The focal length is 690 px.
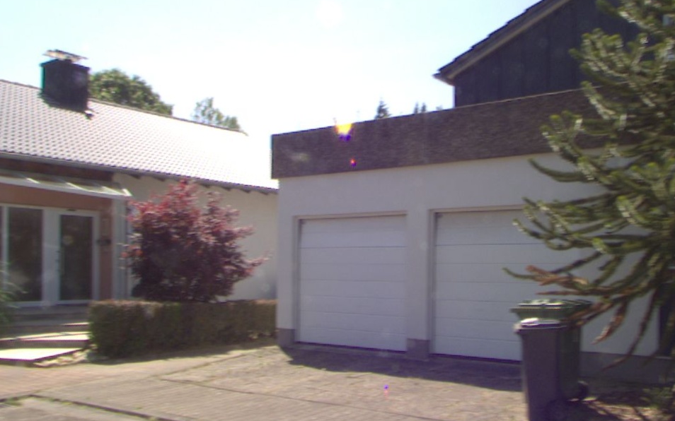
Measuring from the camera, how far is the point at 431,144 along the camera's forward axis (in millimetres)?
10293

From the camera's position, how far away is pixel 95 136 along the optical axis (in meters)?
17.9

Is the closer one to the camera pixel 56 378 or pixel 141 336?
pixel 56 378

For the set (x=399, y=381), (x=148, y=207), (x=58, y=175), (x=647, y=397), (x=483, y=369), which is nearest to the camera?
(x=647, y=397)

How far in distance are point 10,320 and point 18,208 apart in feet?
9.71

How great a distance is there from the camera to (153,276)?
47.2ft

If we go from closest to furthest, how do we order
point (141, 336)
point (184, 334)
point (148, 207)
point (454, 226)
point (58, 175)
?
point (454, 226)
point (141, 336)
point (184, 334)
point (148, 207)
point (58, 175)

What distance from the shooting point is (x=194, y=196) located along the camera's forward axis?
50.6 ft

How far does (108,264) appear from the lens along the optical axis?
1620cm

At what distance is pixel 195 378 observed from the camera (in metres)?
9.39

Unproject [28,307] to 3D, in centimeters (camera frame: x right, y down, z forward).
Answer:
(-647, 198, 1474)

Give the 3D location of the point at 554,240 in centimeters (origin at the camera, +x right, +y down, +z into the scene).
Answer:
(241, 32, 762)

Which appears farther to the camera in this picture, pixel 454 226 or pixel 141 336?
pixel 141 336

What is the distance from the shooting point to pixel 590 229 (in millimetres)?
7238

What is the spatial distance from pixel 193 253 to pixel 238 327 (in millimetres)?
1806

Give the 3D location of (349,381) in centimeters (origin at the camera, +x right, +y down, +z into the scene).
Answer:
(15, 212, 881)

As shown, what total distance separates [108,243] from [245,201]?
4575mm

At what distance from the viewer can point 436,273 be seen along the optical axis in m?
10.4

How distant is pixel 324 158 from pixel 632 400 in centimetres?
610

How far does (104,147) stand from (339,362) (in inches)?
373

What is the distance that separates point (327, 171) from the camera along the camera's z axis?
37.8 ft

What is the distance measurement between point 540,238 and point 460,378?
2384mm
